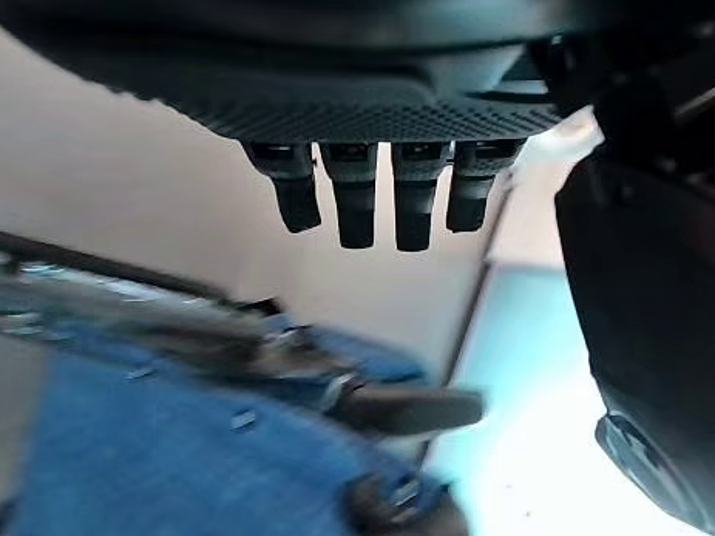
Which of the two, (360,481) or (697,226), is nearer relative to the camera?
(697,226)

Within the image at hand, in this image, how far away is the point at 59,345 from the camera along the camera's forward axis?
0.449 metres

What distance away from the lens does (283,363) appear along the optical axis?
0.367m

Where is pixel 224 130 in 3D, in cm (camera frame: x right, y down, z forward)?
(-2.1, -2.2, 8.0)

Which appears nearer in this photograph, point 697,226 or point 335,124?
point 697,226

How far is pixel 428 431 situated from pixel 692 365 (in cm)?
41.0

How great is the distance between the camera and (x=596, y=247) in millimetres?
61

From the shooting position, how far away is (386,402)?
1.226ft

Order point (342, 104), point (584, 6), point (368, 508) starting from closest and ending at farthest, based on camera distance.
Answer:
point (584, 6) < point (342, 104) < point (368, 508)

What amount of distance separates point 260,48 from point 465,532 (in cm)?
22.6

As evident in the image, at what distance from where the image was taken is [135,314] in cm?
41.0

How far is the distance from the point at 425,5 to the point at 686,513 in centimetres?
7.0

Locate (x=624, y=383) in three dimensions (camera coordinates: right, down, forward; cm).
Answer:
(3.6, 1.6, 6.0)

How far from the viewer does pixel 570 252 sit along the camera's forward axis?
0.067 meters

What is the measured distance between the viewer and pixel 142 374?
384 millimetres

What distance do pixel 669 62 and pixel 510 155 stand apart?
73 millimetres

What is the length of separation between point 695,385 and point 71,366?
0.498 meters

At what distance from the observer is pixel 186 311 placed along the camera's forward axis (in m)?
0.417

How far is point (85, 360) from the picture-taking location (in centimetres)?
42.7

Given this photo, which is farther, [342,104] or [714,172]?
[342,104]

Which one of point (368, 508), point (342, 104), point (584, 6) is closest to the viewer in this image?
point (584, 6)

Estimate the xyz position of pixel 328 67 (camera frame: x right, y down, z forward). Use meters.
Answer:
(-0.003, -0.024, 0.058)

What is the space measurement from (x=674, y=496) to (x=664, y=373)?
0.059 feet
